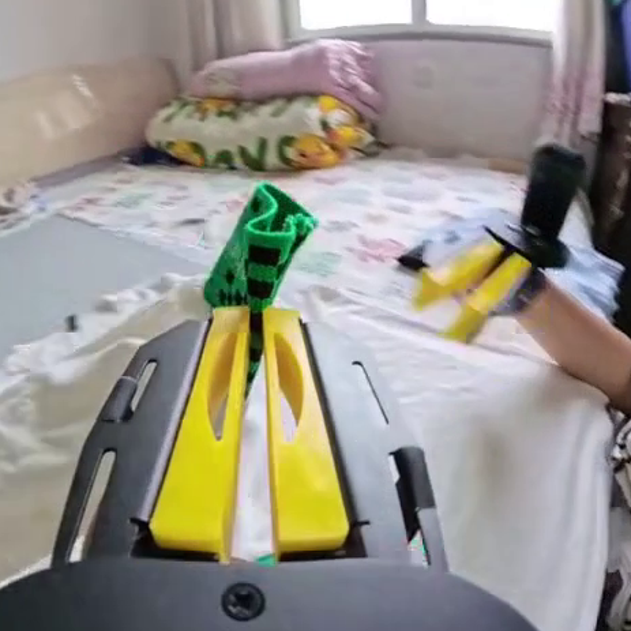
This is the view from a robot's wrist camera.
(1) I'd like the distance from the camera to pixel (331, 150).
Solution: I'd say 6.9 feet.
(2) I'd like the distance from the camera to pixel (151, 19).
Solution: I'd say 8.6 feet.
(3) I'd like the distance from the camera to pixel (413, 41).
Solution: I'd say 7.2 feet.
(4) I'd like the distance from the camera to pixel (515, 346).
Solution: I'd say 2.5 feet.
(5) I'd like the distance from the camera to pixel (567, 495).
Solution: I'd say 1.5 feet.
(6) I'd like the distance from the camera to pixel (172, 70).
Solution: I'd say 9.8 feet.
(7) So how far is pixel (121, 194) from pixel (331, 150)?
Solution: It's about 4.1 feet.
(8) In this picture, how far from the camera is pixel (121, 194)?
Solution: About 6.2 feet.
